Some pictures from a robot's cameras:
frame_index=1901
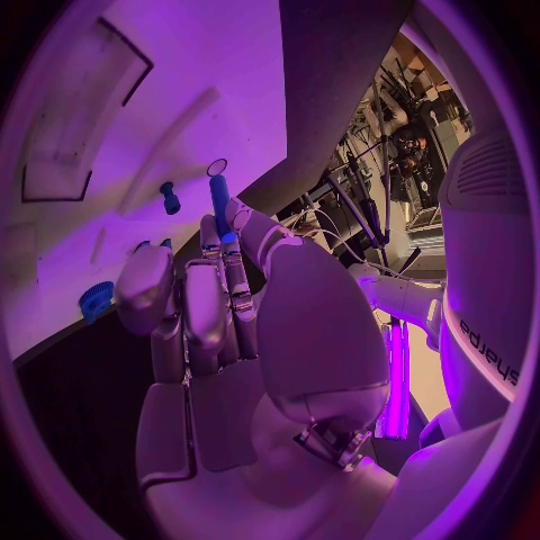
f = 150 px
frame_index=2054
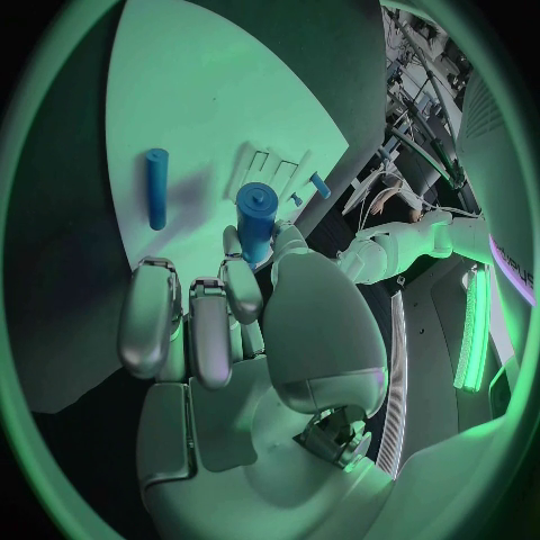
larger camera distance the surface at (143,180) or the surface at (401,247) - the surface at (401,247)
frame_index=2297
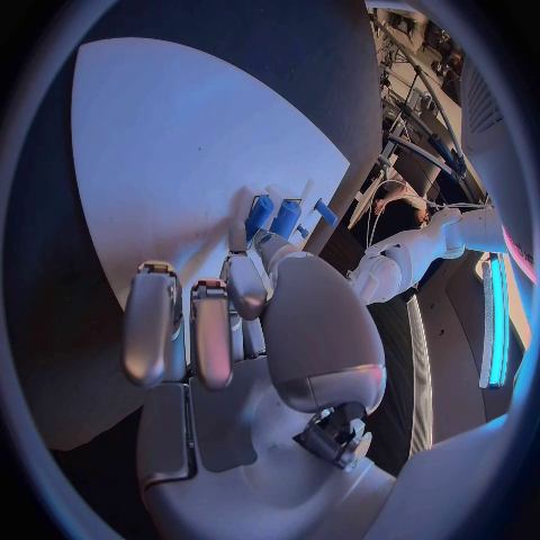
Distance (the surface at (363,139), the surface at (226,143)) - 342 mm
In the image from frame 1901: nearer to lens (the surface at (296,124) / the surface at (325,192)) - the surface at (296,124)
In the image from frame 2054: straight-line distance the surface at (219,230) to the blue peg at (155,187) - 119 mm
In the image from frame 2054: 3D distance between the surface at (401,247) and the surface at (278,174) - 348 mm
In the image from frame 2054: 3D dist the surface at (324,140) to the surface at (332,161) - 94 mm
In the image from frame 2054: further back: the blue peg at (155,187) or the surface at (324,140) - the surface at (324,140)
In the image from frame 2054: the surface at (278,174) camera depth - 161 mm
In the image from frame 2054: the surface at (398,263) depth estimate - 294 mm
